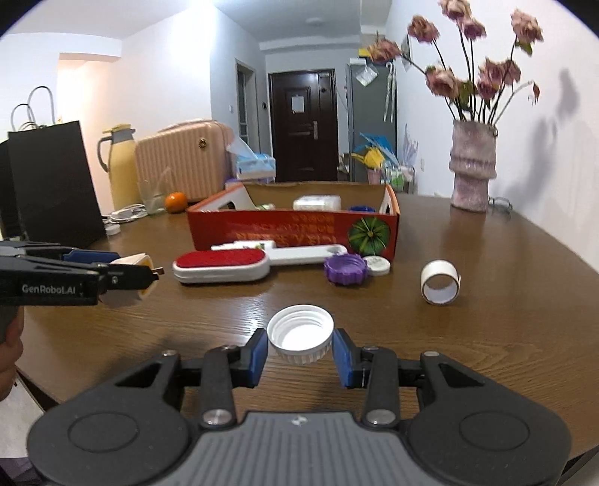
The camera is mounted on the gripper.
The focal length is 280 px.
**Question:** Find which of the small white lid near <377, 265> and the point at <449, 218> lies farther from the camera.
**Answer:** The point at <449, 218> sits farther back.

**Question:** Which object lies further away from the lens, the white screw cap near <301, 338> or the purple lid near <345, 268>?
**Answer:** The purple lid is deeper.

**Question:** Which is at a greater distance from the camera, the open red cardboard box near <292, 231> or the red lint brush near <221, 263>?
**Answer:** Farther: the open red cardboard box

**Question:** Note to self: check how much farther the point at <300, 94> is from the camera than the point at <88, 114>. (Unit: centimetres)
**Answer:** The gap is 157.2 centimetres.

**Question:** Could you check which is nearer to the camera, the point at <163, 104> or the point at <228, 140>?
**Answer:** That would be the point at <228, 140>.

